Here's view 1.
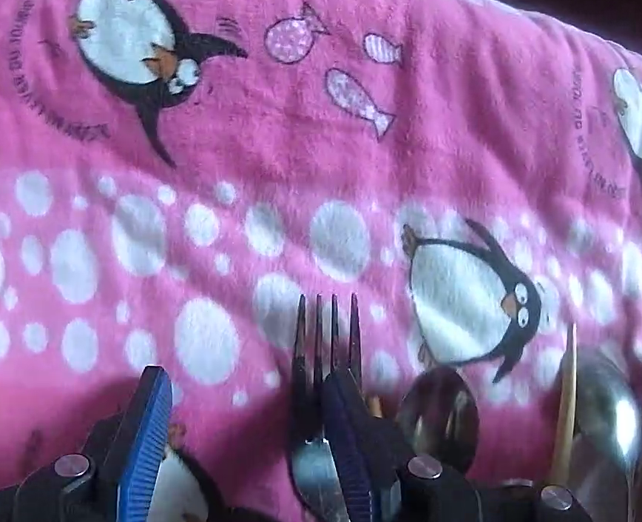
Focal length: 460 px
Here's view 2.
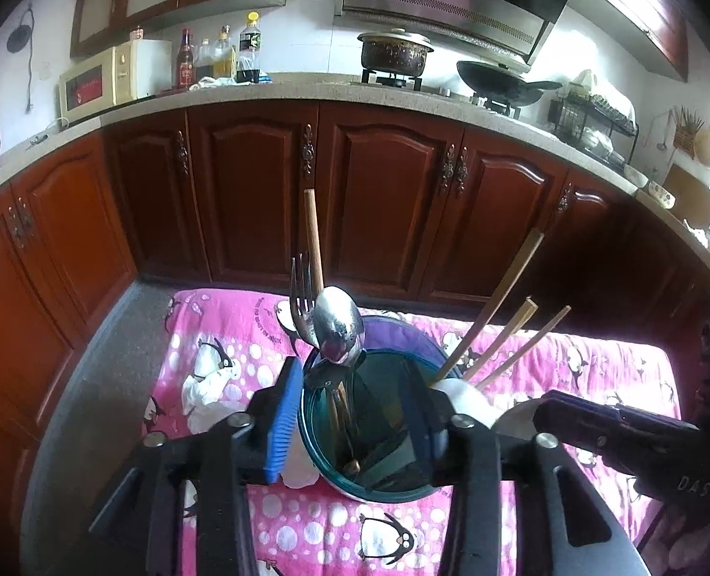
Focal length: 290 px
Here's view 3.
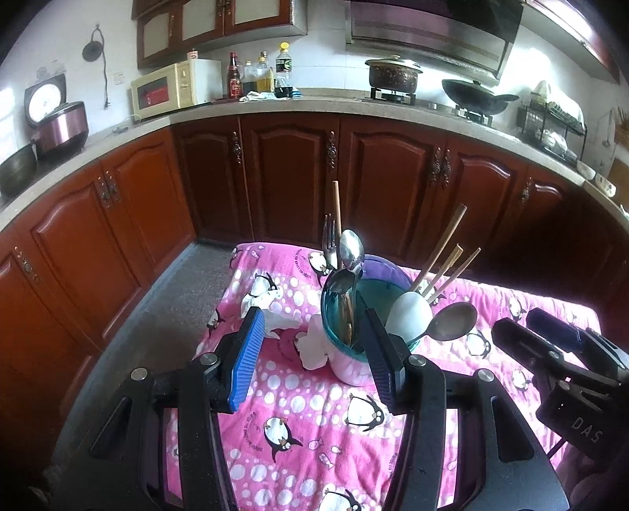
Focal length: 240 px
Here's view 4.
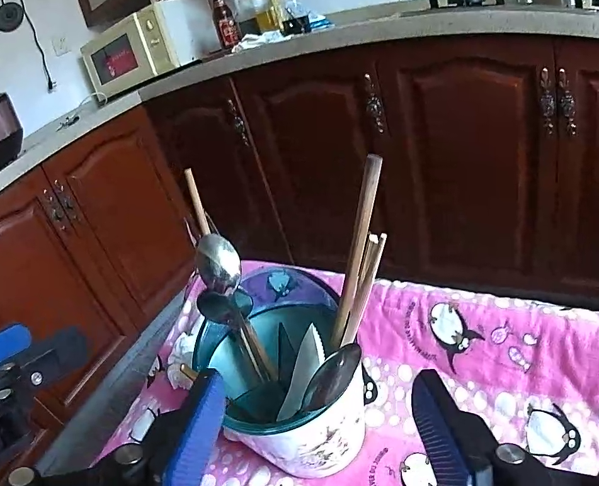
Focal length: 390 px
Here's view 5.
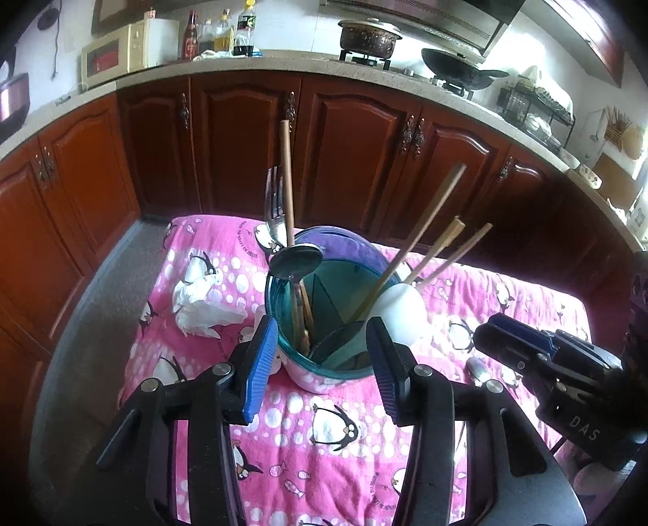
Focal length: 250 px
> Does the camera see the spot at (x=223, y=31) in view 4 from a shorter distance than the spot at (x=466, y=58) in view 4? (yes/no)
No
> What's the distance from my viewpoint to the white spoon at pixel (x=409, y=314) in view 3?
Approximately 9.2 in.
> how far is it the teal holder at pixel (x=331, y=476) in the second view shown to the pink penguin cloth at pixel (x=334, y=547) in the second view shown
About 4.8 in.
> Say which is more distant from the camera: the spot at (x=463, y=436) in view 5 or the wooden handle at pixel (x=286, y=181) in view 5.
It's the spot at (x=463, y=436) in view 5.
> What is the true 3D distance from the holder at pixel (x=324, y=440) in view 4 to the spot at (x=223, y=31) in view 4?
Looks like 52.5 in.
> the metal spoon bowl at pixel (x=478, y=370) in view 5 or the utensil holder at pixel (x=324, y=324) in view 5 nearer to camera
The utensil holder is nearer.
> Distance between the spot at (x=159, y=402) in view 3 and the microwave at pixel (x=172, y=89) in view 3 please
About 57.7 in, straight-line.
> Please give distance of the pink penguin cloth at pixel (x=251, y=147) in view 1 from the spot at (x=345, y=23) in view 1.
Looks like 1.9 in.
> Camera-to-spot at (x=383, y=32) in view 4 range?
Somewhere near 29.2 in.
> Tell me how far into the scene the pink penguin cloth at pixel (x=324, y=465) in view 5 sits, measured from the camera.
7.6 in from the camera.
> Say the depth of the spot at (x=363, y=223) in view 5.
Close to 41.0 in.
